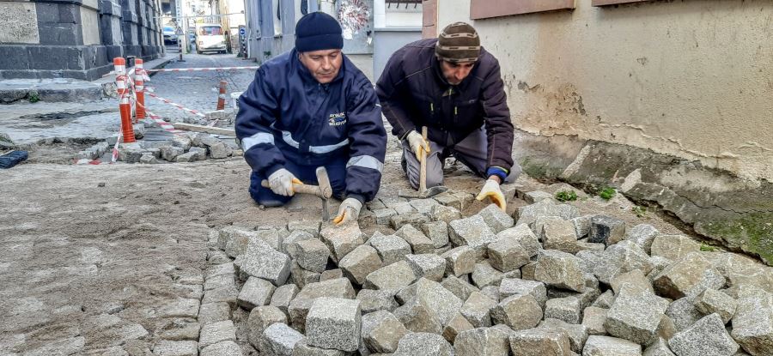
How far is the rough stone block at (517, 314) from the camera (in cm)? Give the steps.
Endpoints: (491, 311), (543, 311)
Physical span ≈ 20.8 cm
Span in pixels = 543 - 491 = 52 px
Focal length ≈ 570 px
Depth = focal length · physical span / span in pixels = 570 · 20.8 / 52 = 228.0 cm
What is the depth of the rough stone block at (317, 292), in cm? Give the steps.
Endpoints: (288, 318), (349, 279)
Physical span ≈ 31.9 cm
Span in pixels = √((349 - 288)² + (318 - 279)²) = 72 px
Depth = focal length · physical span / span in pixels = 570 · 31.9 / 72 = 252.5 cm
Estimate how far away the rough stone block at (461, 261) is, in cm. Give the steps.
Endpoints: (446, 266), (477, 255)
Physical span ≈ 16.0 cm
Span in pixels = √((477 - 446)² + (266 - 255)²) = 33 px
Depth = focal length · physical span / span in pixels = 570 · 16.0 / 33 = 276.4 cm
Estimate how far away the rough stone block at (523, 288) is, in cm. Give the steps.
Endpoints: (498, 287), (547, 296)
Physical span ≈ 21.9 cm
Span in pixels = √((547 - 498)² + (296 - 287)²) = 50 px
Depth = focal length · physical span / span in pixels = 570 · 21.9 / 50 = 249.7 cm
